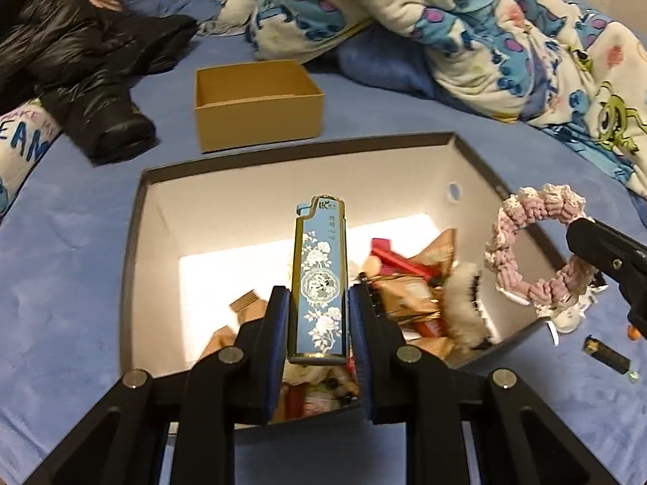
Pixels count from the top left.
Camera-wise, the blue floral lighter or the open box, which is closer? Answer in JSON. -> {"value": "blue floral lighter"}
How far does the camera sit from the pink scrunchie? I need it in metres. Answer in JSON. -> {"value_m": 0.220}
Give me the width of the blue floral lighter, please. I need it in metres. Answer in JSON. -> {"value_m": 0.022}
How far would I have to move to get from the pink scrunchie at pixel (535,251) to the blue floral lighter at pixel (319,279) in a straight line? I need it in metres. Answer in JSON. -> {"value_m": 0.205}
